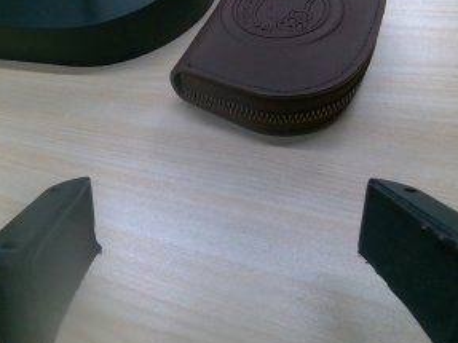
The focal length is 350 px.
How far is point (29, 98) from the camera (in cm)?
21.7
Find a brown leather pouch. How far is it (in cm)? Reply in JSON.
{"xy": [270, 67], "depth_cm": 15.5}
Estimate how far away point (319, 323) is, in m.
0.125
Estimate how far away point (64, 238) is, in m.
0.080
